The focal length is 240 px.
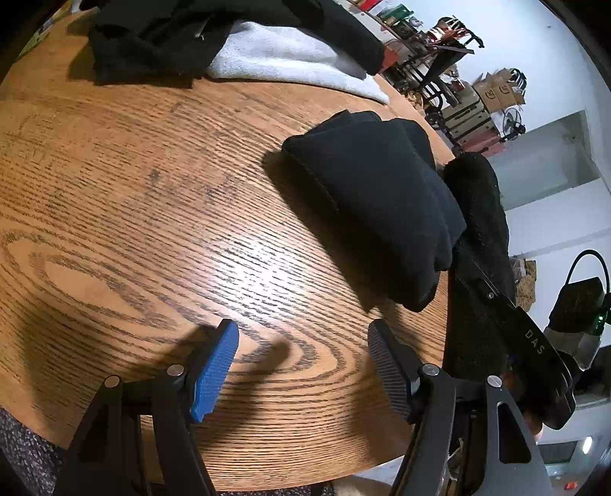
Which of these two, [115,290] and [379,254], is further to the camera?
[379,254]

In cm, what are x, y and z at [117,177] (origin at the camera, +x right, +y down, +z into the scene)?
(-11.7, -5.3, 10.6)

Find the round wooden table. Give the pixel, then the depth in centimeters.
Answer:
(153, 191), 11.9 centimeters

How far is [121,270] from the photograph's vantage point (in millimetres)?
102

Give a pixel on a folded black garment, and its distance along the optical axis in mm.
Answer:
(378, 198), 162 mm

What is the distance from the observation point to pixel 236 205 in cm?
15.0

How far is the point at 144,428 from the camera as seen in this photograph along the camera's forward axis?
84 millimetres

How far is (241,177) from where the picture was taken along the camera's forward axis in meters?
0.156

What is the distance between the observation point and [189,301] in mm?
121

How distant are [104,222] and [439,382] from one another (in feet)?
0.606

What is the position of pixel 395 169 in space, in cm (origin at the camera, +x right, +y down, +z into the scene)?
(7.7, -7.6, 17.3)

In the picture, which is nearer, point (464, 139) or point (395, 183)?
point (395, 183)

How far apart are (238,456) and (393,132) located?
0.301 meters

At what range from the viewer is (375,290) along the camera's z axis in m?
0.207

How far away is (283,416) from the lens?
134mm

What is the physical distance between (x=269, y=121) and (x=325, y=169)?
0.266 feet

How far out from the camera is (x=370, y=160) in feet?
0.550

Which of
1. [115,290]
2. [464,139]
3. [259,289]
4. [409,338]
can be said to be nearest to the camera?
[115,290]

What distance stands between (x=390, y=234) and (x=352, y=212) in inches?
1.29
